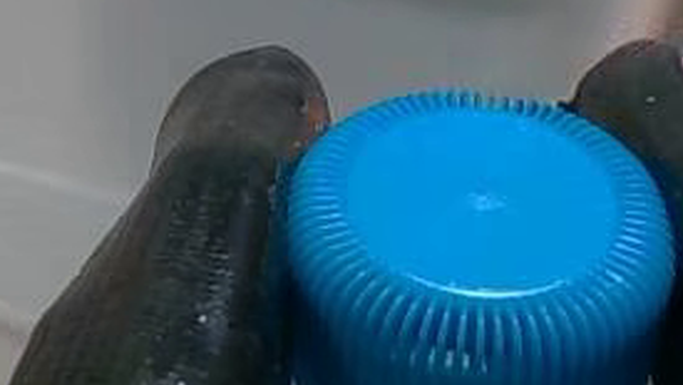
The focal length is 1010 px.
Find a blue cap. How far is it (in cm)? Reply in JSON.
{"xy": [480, 242], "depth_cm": 7.0}
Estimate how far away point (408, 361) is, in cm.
6.6
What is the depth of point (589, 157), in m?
0.08
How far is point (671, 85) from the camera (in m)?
0.09
